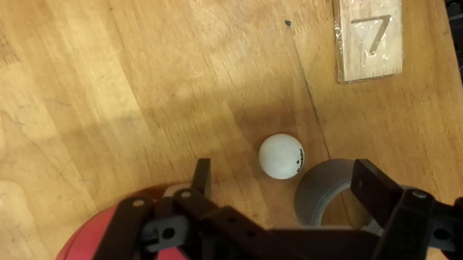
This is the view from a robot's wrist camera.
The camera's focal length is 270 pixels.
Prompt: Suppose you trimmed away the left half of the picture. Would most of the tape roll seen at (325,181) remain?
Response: Yes

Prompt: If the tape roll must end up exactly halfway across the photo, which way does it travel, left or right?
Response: Left

